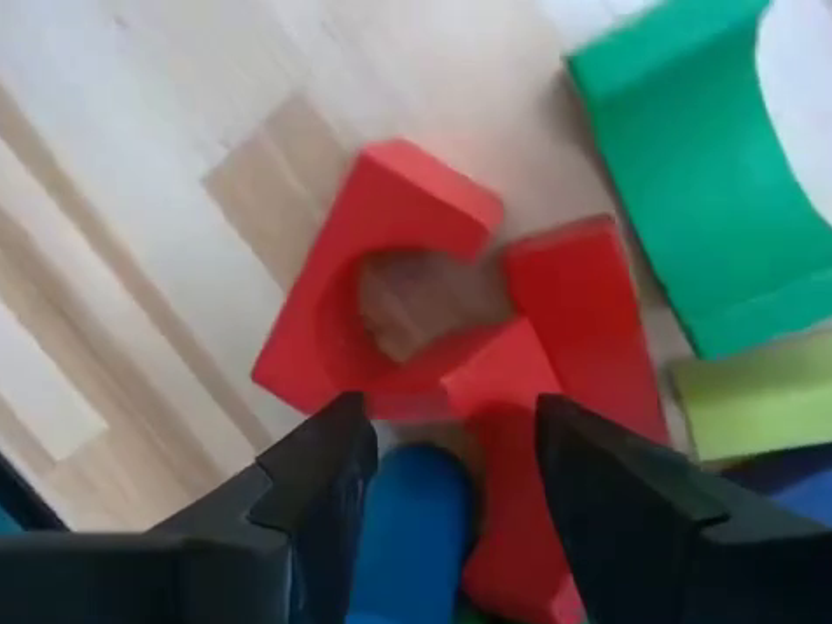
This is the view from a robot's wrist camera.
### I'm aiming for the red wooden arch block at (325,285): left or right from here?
Left

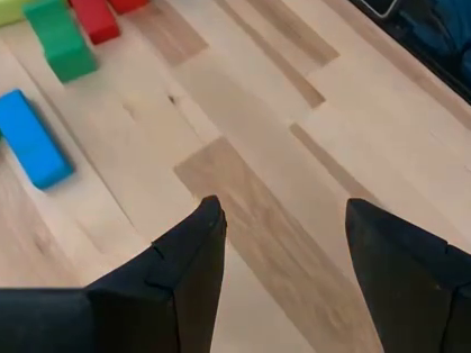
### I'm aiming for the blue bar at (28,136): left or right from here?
Left

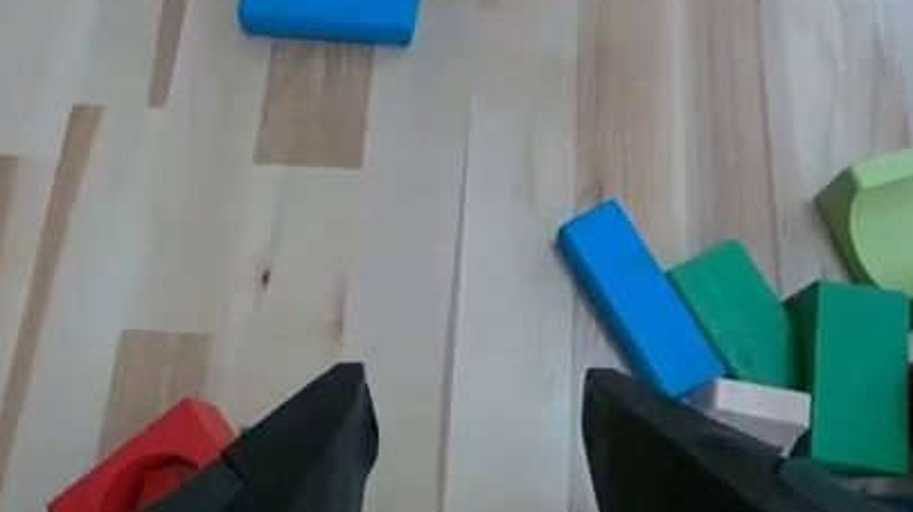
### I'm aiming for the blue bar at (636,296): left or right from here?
Right

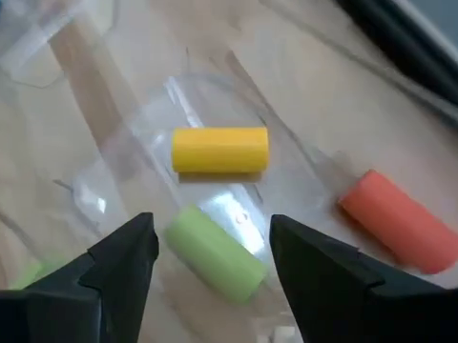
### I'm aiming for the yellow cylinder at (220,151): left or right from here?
Right

